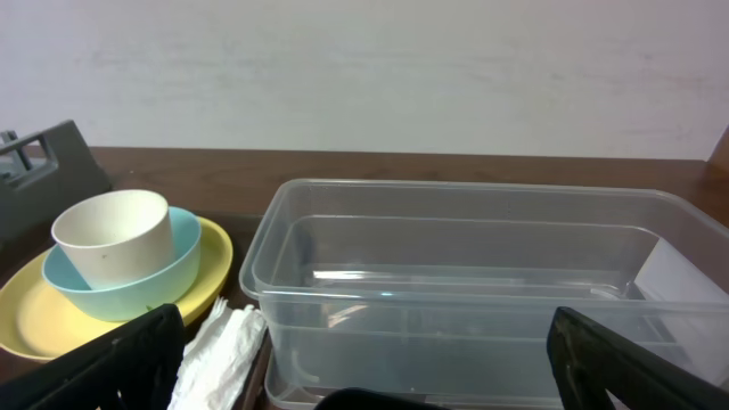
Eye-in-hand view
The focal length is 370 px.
Would a rightward sideways sweep of the gripper, in the camera's view, be the direction that could clip the cup? Answer in JSON. Answer: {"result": "no"}
If the cup switched sides relative to the gripper, would it end up on the camera's right? Answer in JSON. Answer: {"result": "yes"}
